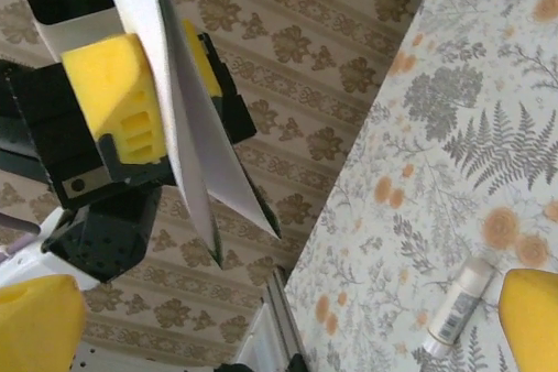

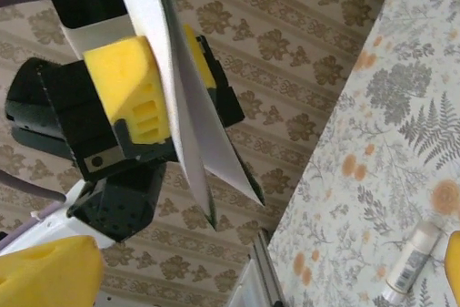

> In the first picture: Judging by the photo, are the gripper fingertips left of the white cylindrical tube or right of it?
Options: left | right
left
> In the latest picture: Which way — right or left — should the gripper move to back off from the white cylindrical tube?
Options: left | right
left
